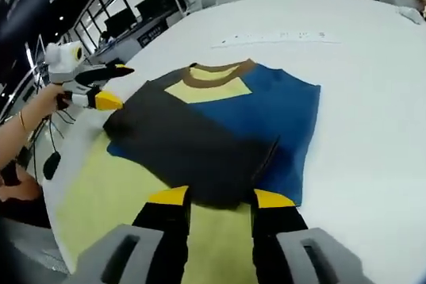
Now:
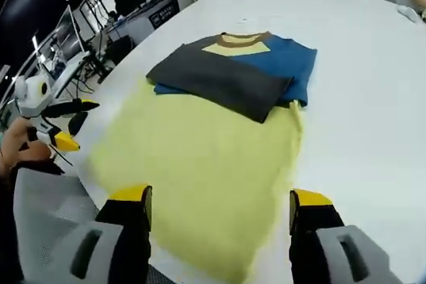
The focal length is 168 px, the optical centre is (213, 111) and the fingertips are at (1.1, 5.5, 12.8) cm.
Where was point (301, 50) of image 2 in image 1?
[297, 87]
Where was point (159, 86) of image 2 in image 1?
[112, 146]
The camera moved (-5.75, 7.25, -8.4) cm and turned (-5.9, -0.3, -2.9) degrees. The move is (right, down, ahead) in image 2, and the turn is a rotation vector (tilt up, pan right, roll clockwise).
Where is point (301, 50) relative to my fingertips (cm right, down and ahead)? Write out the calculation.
Match in image 1: (297, 87)
Lens distortion: too large to triangulate
Depth by eye ≈ 26.4 cm
Right of the camera ≈ 16.2 cm
Down from the camera ≈ -11.3 cm
From the fingertips = (right, down, depth) − fingertips = (16.2, -11.3, 26.4) − (1.1, 5.5, 12.8) = (15.1, -16.8, 13.6) cm
Between the fingers? no
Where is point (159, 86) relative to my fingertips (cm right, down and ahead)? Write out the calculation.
Match in image 1: (112, 146)
Lens distortion: too large to triangulate
Depth by eye ≈ 33.1 cm
Right of the camera ≈ -11.2 cm
Down from the camera ≈ -5.1 cm
From the fingertips = (right, down, depth) − fingertips = (-11.2, -5.1, 33.1) − (1.1, 5.5, 12.8) = (-12.3, -10.6, 20.3) cm
Between the fingers? no
